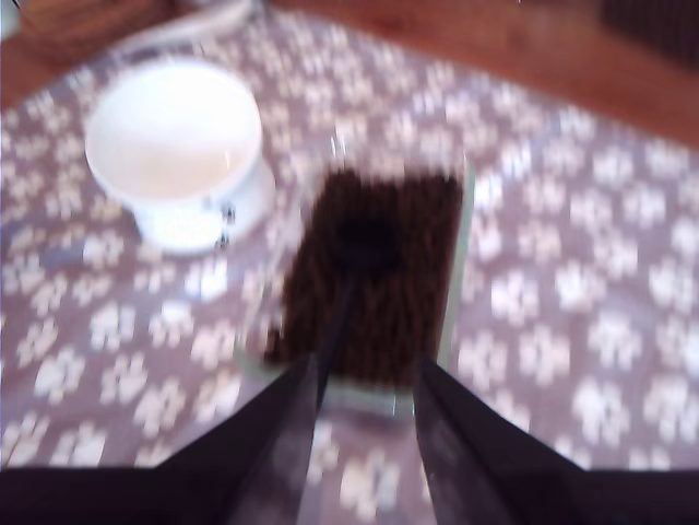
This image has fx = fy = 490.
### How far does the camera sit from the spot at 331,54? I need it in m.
About 0.552m

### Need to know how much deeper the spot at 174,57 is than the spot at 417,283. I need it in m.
About 0.279m

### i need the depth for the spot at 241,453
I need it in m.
About 0.083m

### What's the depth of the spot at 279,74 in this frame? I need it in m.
About 0.540m

